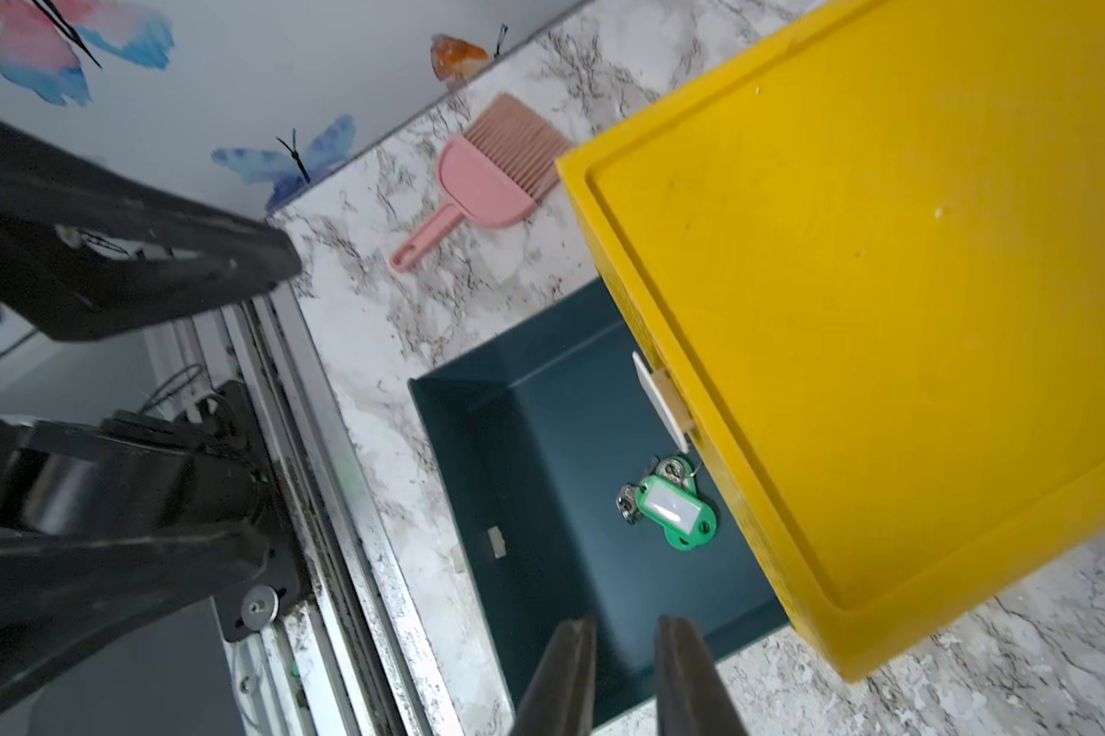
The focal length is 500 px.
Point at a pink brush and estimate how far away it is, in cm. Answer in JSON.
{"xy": [496, 172], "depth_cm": 46.8}
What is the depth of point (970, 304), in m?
0.151
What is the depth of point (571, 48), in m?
0.510
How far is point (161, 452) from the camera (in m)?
0.337
